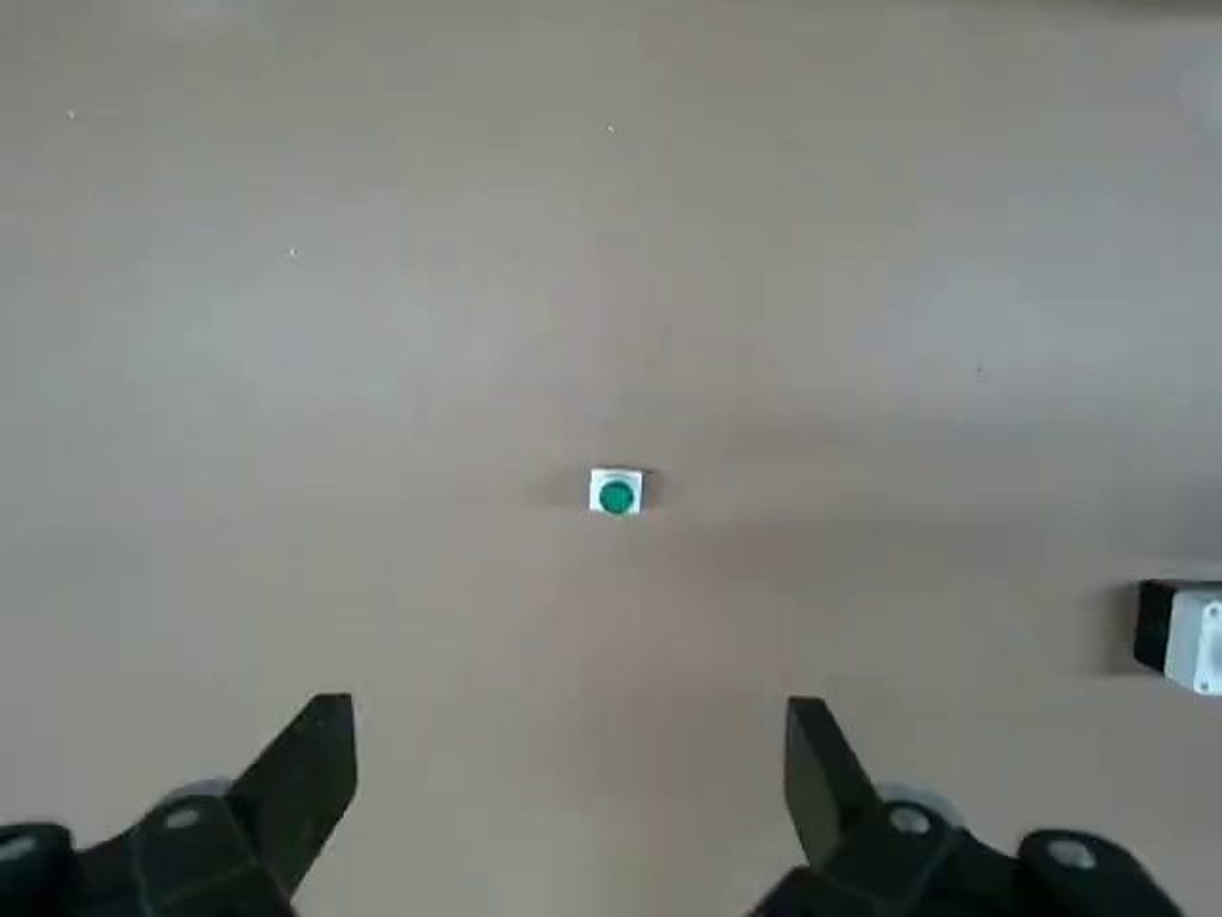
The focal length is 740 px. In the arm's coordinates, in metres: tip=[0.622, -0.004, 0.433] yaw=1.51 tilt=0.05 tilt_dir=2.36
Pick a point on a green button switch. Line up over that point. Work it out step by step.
Green button switch: at (617, 497)
Spot straight below the gripper: (596, 491)
Offset right in the image ≈ 0.015 m
Offset up in the image ≈ -0.003 m
Image right, in the arm's axes = (cos(yaw), sin(yaw)) = (cos(1.51), sin(1.51)) = (0.061, 0.998)
Image up, in the arm's axes = (-sin(yaw), cos(yaw)) = (-0.998, 0.061)
Move = offset right × image right + offset up × image up = 0.015 × (0.061, 0.998) + (-0.003) × (-0.998, 0.061) = (0.004, 0.015) m
Goal = tip + move = (0.622, -0.004) + (0.004, 0.015) = (0.626, 0.011) m
Length of the move = √(0.004² + 0.015²) = 0.016 m
Lined up already (within 0.02 m)? 0.016 < 0.02, so yes
